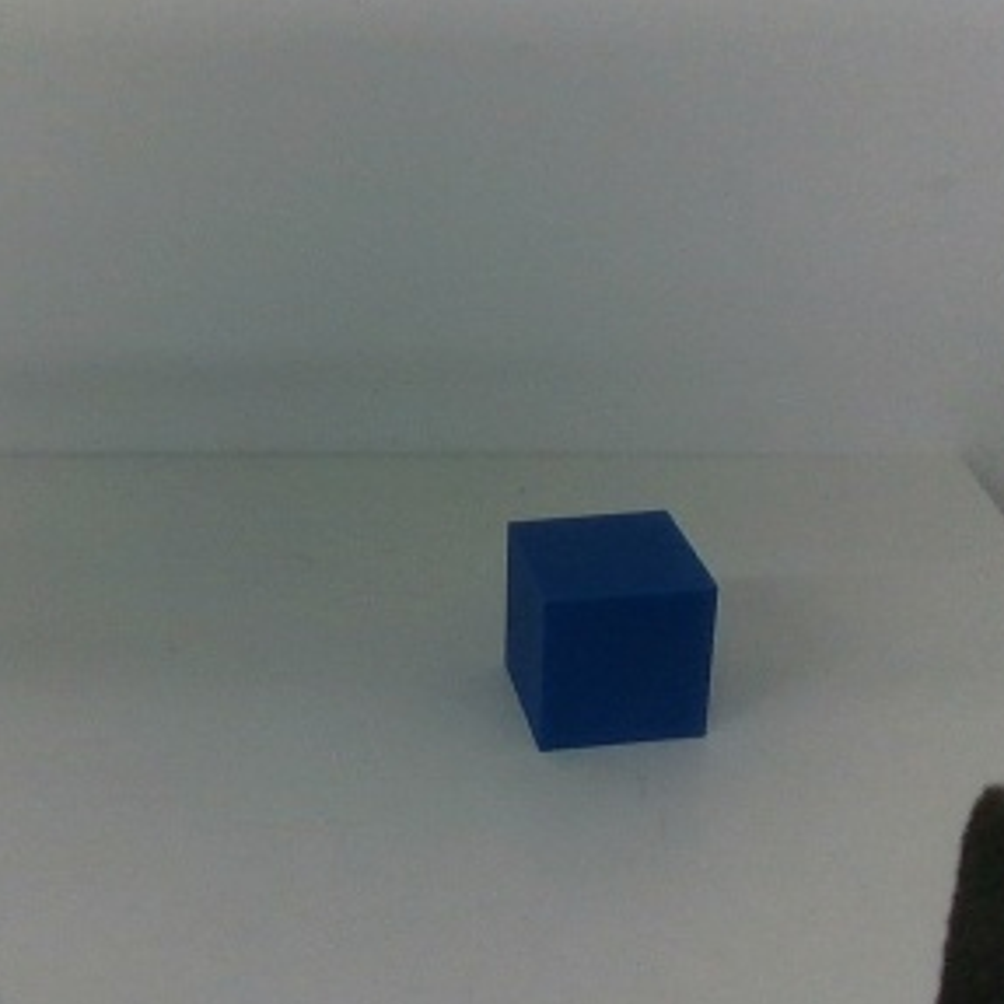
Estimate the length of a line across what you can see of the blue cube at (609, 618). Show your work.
Physical size ≈ 6.8 cm
Endpoints: (602, 514), (619, 744)
Size in the image = √((619 − 602)² + (744 − 514)²) = 231 px
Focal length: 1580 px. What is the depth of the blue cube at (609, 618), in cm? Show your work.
Depth = focal length × physical size ÷ size in the image = 1580 × 6.8 ÷ 231 = 46.5 cm
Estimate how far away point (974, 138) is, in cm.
58.9
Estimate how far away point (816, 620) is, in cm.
52.7
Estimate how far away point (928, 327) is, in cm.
62.1
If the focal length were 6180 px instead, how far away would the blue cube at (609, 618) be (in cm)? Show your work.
Depth = focal length × physical size ÷ size in the image = 6180 × 6.8 ÷ 231 = 181.9 cm
